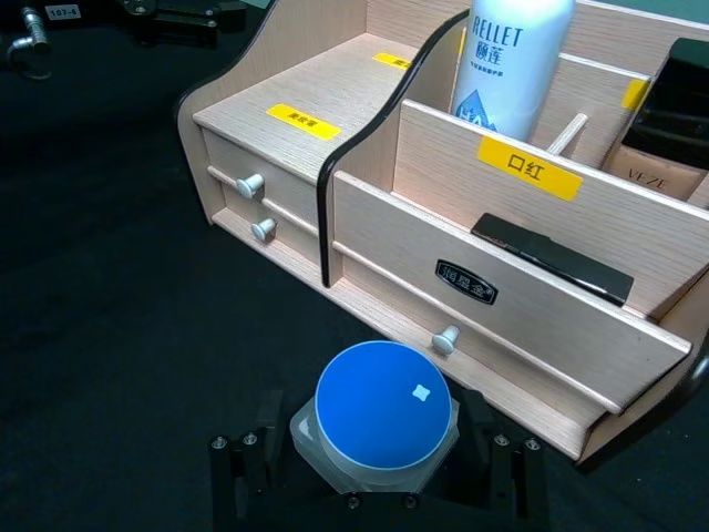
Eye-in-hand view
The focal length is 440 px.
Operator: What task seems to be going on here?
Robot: Putting cosmetics into a labeled organizer
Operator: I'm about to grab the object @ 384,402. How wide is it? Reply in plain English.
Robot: Side to side, the width of the object @ 384,402 is about 5.7 cm.
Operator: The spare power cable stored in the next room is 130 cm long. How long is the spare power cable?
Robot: 130 cm
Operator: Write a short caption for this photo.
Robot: A gripper holds a blue-topped container in front of a wooden desktop organizer on a black surface.
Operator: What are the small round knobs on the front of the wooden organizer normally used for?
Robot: They are gripped to pull the drawers open and push them closed.
